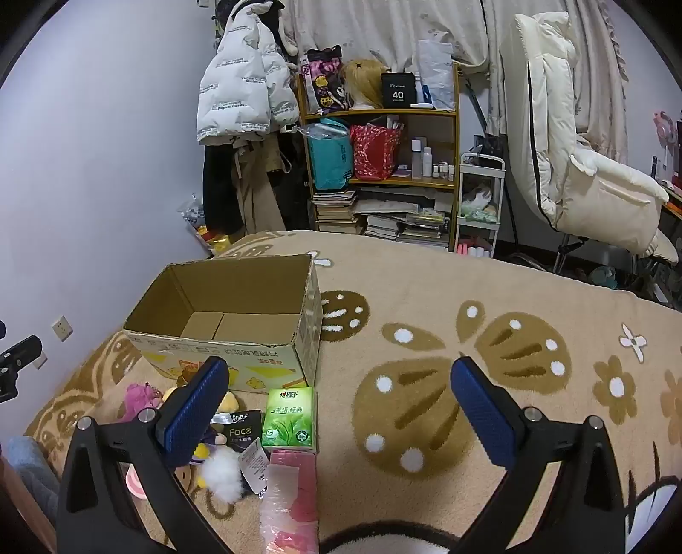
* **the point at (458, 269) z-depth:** 0.49m.
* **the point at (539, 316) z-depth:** 0.35m.
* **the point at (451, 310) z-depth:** 0.39m.
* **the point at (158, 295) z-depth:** 0.33m.
